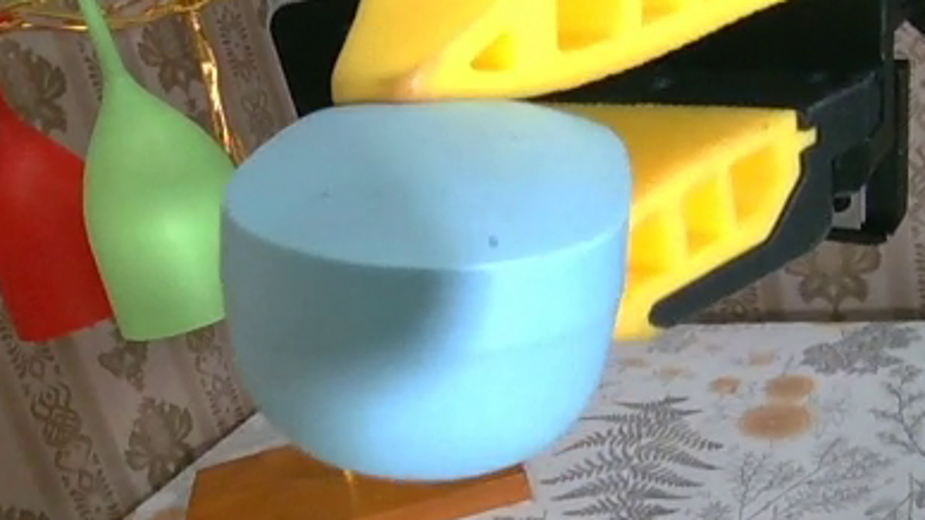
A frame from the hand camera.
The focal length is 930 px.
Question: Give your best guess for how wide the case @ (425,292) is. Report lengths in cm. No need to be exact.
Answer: Around 4cm.

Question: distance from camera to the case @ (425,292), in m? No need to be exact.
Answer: Around 0.08m.

